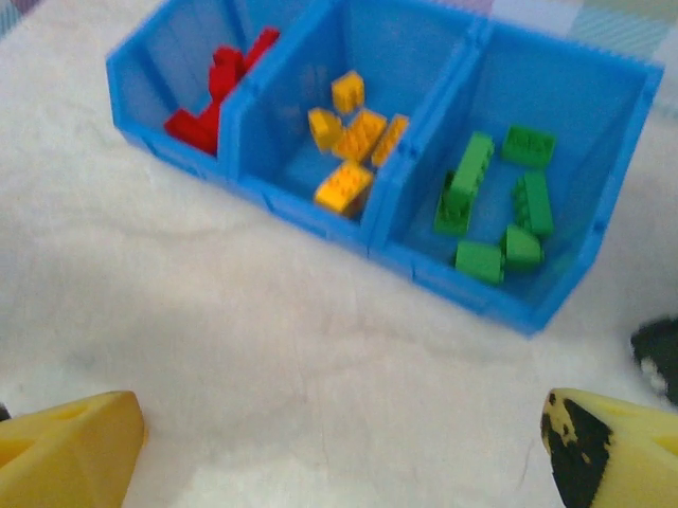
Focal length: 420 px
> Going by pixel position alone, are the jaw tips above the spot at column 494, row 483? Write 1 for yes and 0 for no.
1.
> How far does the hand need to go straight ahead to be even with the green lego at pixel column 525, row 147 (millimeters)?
Around 365 mm forward.
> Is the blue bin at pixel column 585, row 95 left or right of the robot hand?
Right, judging by the image.
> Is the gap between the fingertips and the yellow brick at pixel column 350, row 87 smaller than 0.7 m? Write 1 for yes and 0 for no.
1
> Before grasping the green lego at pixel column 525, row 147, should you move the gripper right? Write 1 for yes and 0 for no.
1
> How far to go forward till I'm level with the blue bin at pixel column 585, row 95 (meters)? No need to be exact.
About 0.34 m along the axis.
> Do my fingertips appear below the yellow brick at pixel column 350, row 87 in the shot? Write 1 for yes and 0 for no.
1.
